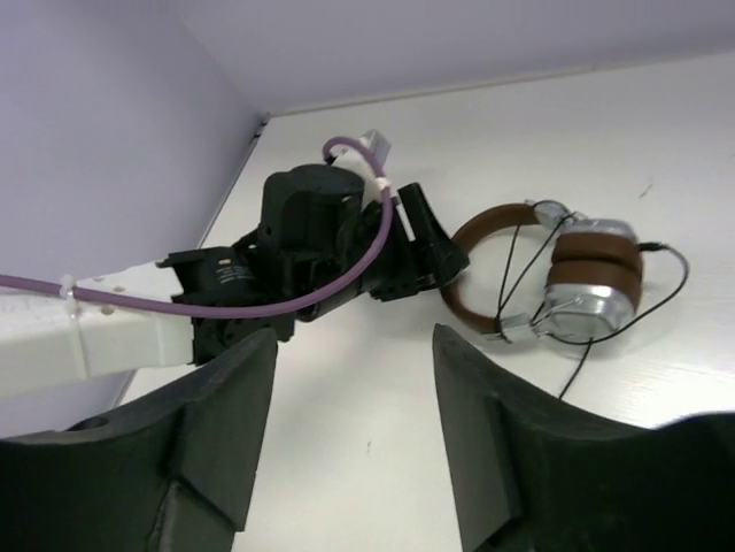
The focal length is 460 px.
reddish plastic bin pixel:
No reddish plastic bin in view
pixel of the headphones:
(586, 283)
